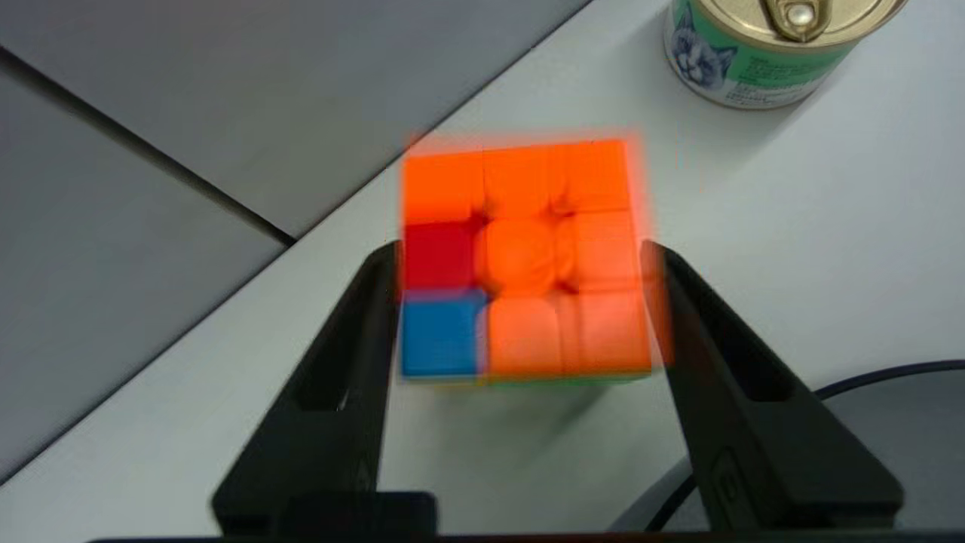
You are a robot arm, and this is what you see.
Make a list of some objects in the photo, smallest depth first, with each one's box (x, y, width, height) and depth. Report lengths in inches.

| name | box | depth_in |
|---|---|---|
| gray round object | [663, 370, 302, 162] | 5.4 |
| cat food can | [664, 0, 242, 109] | 6.1 |

